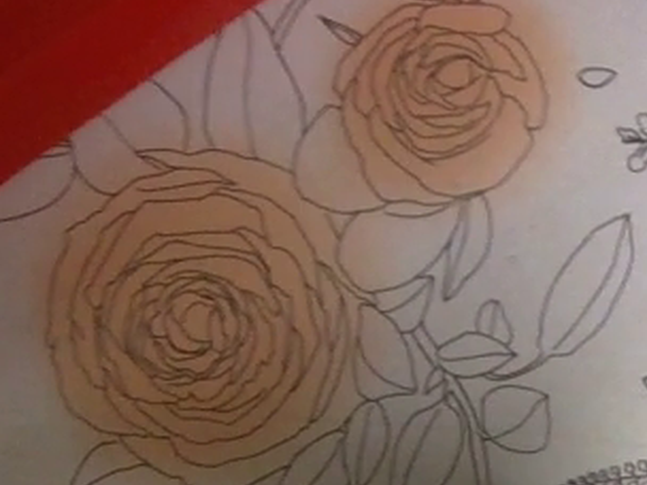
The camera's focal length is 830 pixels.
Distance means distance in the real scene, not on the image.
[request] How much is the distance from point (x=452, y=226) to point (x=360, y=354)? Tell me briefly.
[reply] The 3D distance between point (x=452, y=226) and point (x=360, y=354) comes to 0.020 meters.
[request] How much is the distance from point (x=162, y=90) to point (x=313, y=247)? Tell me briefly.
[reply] The 3D distance between point (x=162, y=90) and point (x=313, y=247) comes to 0.028 meters.
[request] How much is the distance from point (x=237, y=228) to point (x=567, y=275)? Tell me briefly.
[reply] The 3D distance between point (x=237, y=228) and point (x=567, y=275) comes to 0.042 meters.
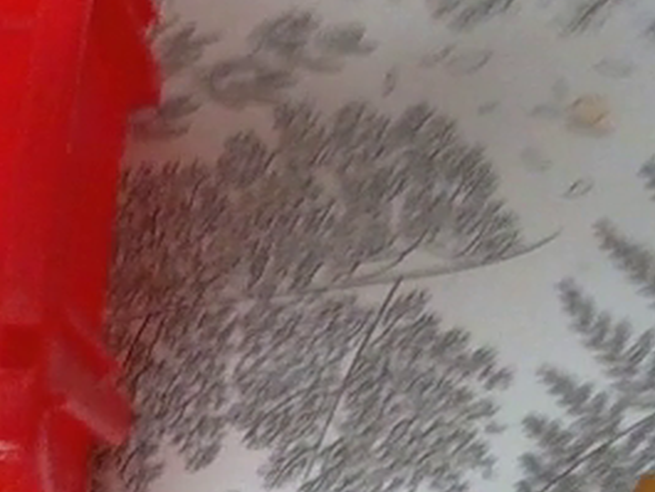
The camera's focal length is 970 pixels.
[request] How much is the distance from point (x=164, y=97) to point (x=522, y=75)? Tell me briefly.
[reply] The 3D distance between point (x=164, y=97) and point (x=522, y=75) comes to 0.095 meters.
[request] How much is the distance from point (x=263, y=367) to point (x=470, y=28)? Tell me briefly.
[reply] The 3D distance between point (x=263, y=367) and point (x=470, y=28) comes to 0.107 meters.
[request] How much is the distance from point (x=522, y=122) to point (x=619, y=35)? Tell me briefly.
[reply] The 3D distance between point (x=522, y=122) and point (x=619, y=35) comes to 0.036 meters.
